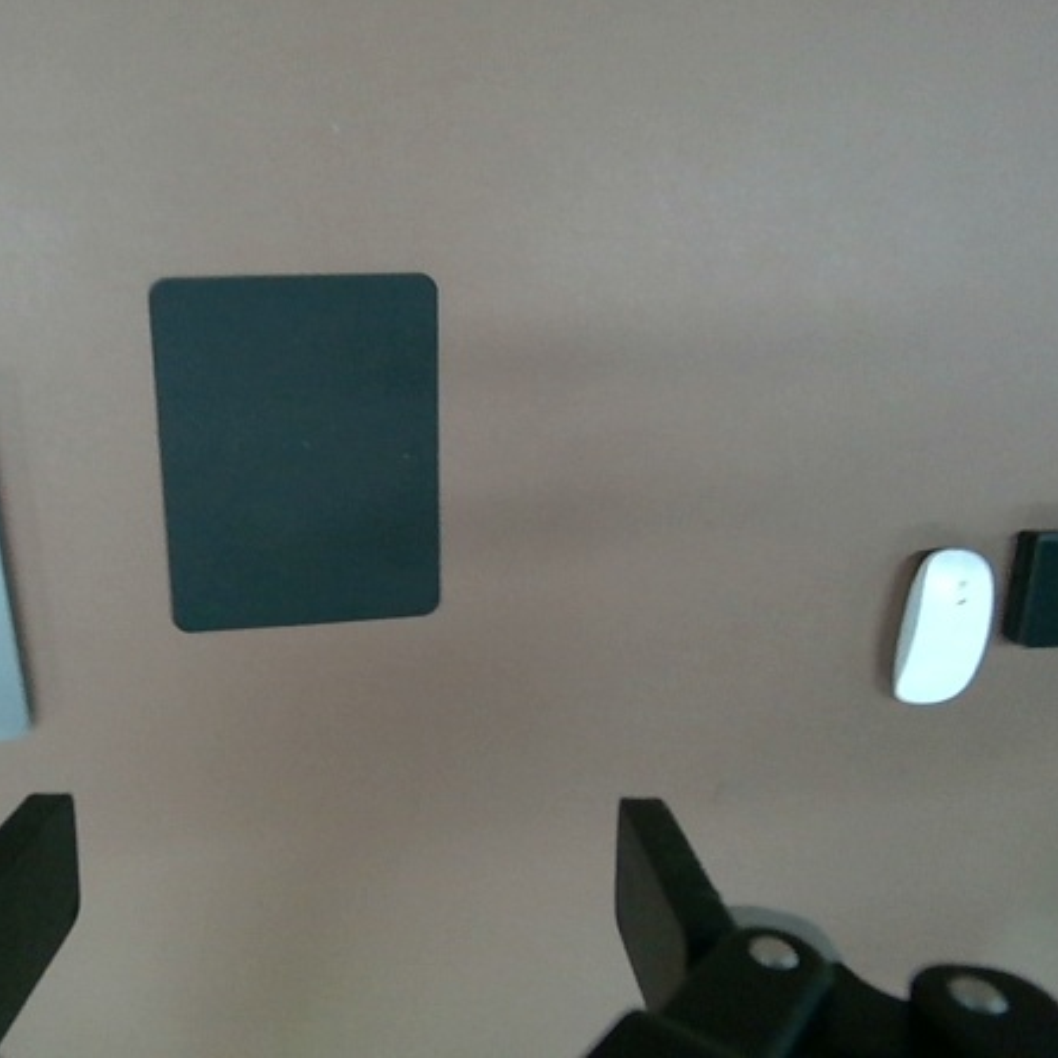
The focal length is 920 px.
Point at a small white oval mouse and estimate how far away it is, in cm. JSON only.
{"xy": [947, 620], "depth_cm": 62.1}
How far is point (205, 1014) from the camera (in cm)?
61.7
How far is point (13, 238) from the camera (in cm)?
49.4
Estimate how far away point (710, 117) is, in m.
0.545
